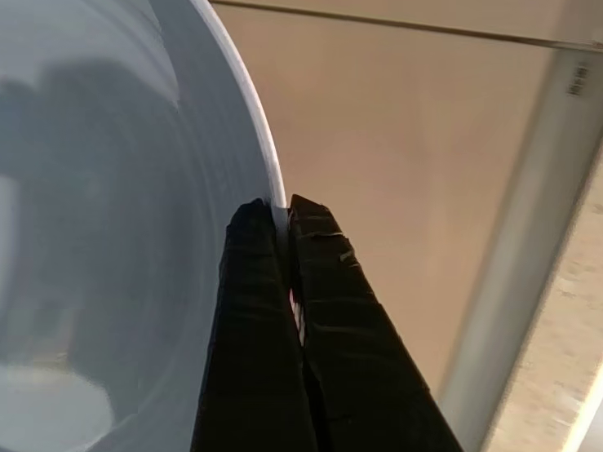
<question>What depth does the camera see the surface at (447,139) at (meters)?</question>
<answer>roughly 0.295 m</answer>
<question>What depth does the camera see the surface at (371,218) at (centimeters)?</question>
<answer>roughly 32.5 cm</answer>
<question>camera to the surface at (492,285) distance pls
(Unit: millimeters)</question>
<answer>roughly 300 mm</answer>
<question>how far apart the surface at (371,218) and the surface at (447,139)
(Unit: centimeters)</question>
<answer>roughly 6.2 cm</answer>
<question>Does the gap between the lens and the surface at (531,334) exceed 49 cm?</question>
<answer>no</answer>
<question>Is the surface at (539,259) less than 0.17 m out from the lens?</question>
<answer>no</answer>
